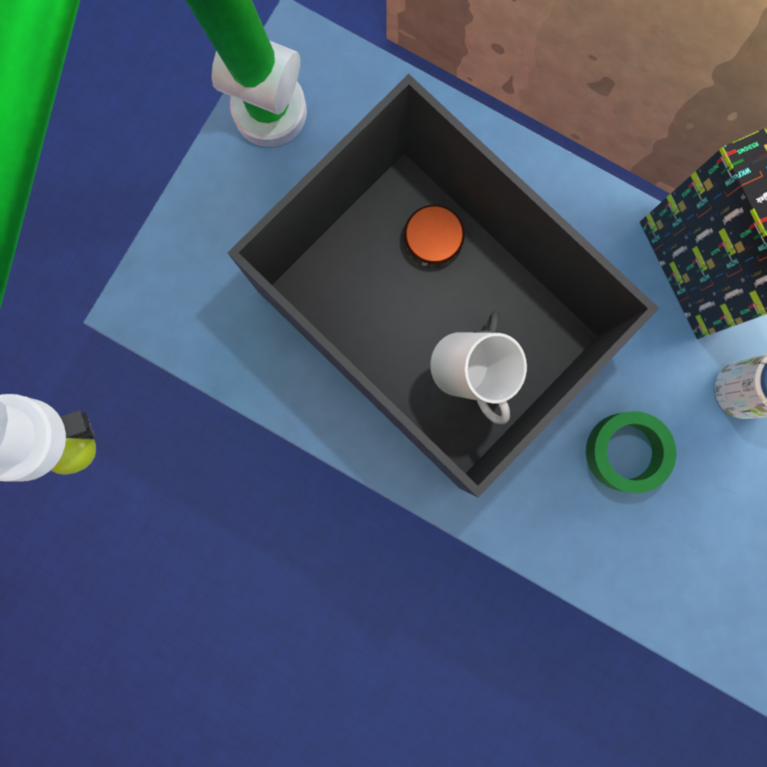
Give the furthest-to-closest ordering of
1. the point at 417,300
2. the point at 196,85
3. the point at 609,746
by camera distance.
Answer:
the point at 196,85, the point at 609,746, the point at 417,300

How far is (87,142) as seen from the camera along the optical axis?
1833 millimetres

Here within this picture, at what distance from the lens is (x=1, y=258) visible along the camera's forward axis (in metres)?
0.569

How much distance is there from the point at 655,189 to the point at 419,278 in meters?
0.947

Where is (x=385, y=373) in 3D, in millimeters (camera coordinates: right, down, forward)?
(3, -14, 1117)

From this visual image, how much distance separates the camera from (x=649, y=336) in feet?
3.690

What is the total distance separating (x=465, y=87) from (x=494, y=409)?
103.0 centimetres

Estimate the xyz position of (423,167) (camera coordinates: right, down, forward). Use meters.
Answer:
(0.056, -0.308, 1.129)

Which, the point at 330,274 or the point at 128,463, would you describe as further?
the point at 128,463

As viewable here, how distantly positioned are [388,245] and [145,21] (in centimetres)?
112.8

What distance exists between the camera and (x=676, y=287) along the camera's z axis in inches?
43.82

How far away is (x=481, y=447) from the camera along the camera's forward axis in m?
1.108

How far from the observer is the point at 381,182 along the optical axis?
114.1cm

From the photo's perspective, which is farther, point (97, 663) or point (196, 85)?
point (196, 85)

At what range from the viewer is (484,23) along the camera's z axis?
1.583 metres

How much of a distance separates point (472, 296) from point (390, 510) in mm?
760

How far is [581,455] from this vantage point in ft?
3.643
